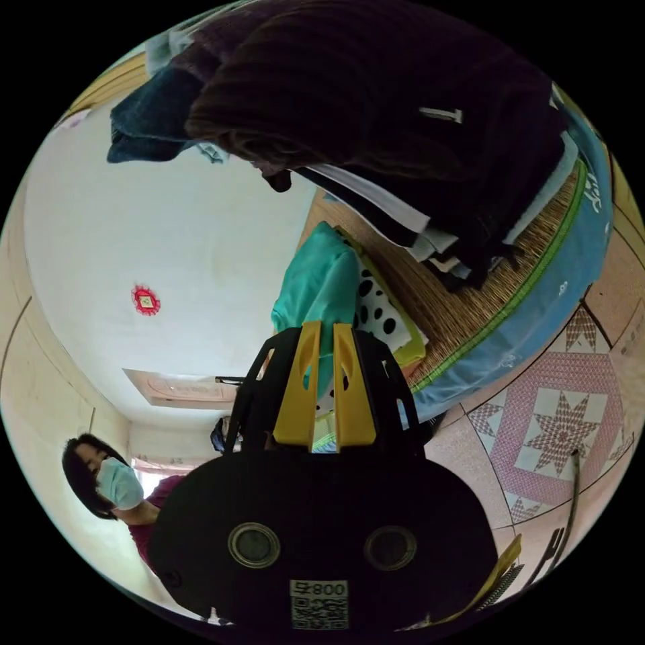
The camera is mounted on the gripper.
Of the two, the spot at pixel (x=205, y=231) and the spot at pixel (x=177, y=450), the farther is the spot at pixel (x=177, y=450).
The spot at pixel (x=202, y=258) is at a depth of 4 ft.
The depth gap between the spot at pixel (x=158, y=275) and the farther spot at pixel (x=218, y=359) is 3 ft.
